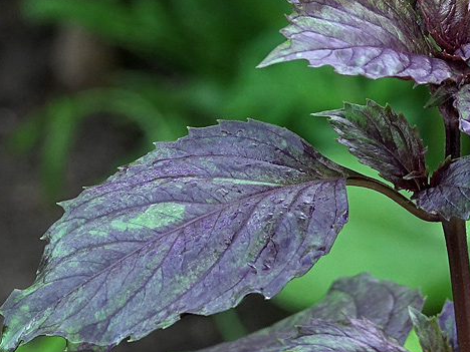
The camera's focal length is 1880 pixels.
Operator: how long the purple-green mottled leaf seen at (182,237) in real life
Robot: 0.067 meters
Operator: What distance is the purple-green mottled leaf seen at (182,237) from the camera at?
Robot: 0.349 meters
